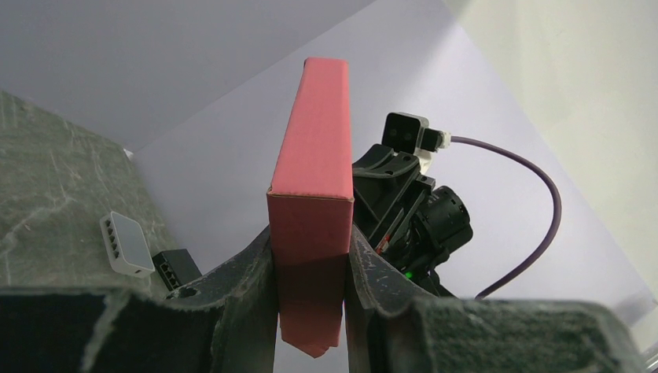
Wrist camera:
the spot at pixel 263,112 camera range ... 0.850m
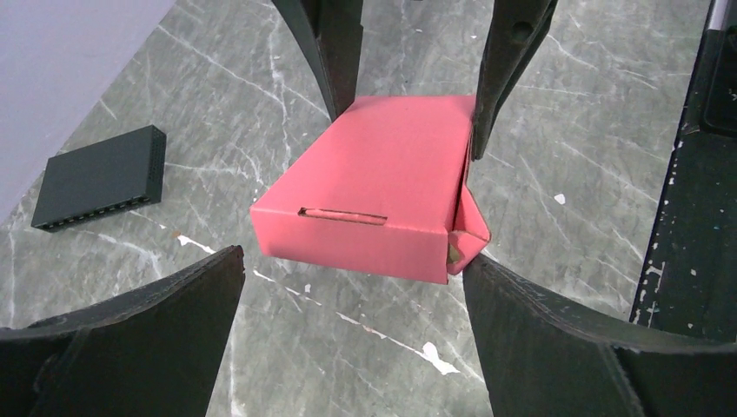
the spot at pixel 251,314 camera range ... 0.361m
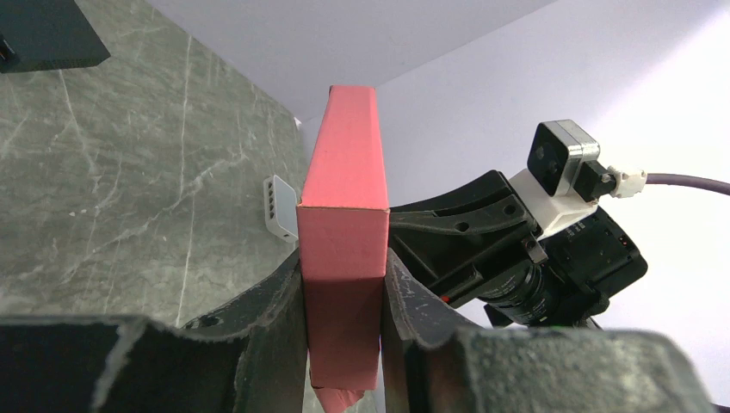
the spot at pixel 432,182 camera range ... 0.820m
